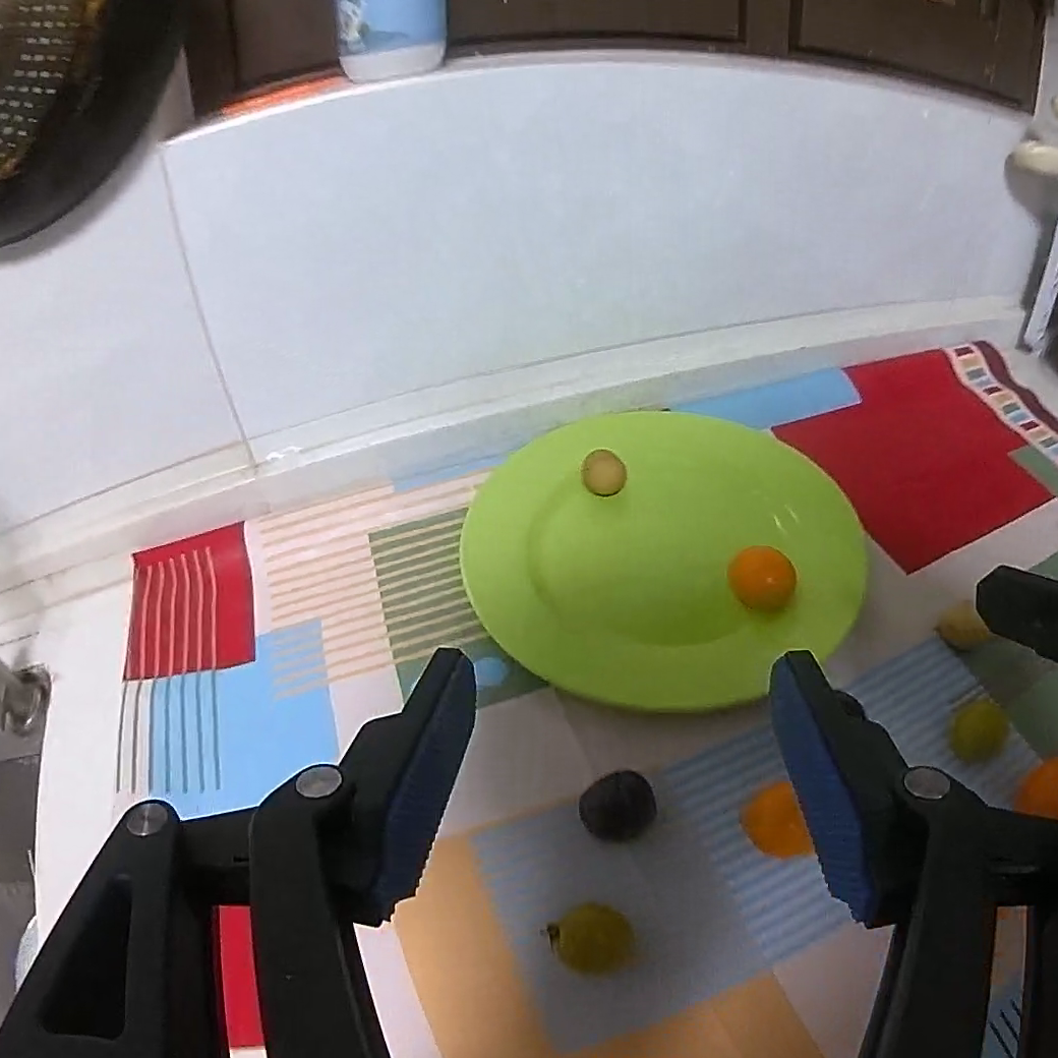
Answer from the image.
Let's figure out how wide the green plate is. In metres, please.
0.214
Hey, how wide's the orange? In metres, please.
0.032
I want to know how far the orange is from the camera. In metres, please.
0.293
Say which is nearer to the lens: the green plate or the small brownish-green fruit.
green plate
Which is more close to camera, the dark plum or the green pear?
green pear
